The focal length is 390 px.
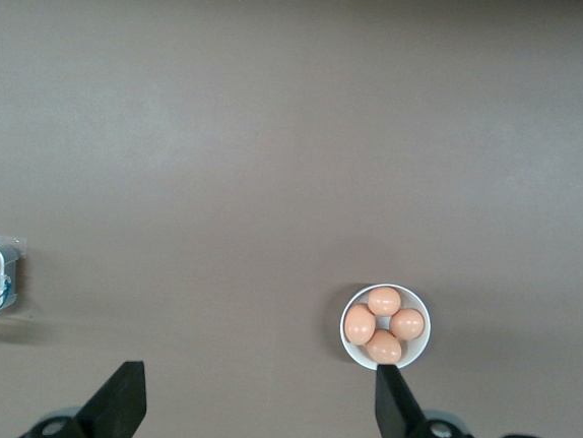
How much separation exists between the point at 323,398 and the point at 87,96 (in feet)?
1.80

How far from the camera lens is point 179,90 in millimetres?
545

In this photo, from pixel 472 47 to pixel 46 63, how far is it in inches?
23.06

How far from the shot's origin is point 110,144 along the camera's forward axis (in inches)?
21.76

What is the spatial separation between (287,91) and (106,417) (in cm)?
48.8

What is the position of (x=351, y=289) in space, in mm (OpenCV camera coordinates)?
(86, 100, 560)

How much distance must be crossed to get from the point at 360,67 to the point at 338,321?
355 millimetres

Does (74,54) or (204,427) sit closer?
(74,54)

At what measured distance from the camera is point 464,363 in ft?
1.85

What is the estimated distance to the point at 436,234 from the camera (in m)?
0.55

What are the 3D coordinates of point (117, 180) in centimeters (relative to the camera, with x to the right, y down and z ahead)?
(-24.7, -5.5, 55.6)

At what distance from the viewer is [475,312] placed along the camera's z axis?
0.56 m

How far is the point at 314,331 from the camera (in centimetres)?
56.6

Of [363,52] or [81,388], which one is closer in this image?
[363,52]

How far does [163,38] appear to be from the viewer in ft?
1.77

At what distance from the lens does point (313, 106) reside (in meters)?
0.54

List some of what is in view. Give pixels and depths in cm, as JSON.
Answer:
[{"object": "round white bowl", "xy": [352, 351], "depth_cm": 52.5}]
